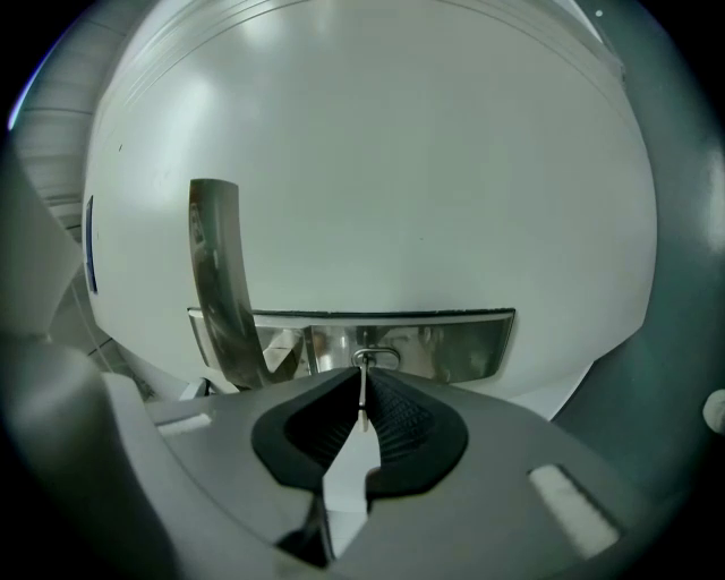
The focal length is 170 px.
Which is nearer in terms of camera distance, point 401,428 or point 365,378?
point 401,428

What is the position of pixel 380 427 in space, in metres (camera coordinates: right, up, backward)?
(0.008, -0.087, -0.087)

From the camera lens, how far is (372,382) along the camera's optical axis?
3.70 inches

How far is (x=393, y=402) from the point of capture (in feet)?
0.250

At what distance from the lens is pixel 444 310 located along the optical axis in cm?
12.5

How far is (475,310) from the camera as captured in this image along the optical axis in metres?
0.124

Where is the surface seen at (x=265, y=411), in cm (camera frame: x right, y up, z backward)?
(-3.9, -4.8, -5.1)

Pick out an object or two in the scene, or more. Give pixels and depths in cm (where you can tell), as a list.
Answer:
- curved lever handle (219,272)
- white door (375,146)
- shiny lock plate (452,344): 12.8 cm
- thin metal key (363,395): 9.9 cm

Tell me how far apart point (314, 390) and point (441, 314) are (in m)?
0.102

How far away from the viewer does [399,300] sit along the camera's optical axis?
0.410 feet

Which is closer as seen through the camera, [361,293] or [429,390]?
[429,390]

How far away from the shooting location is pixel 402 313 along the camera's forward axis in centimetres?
12.6

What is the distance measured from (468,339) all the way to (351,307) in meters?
0.100

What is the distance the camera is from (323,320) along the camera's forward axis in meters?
0.128

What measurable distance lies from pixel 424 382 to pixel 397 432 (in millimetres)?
31

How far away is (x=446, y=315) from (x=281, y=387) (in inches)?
4.73

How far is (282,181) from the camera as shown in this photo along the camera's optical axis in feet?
0.351

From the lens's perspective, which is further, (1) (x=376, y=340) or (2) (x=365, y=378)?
(1) (x=376, y=340)
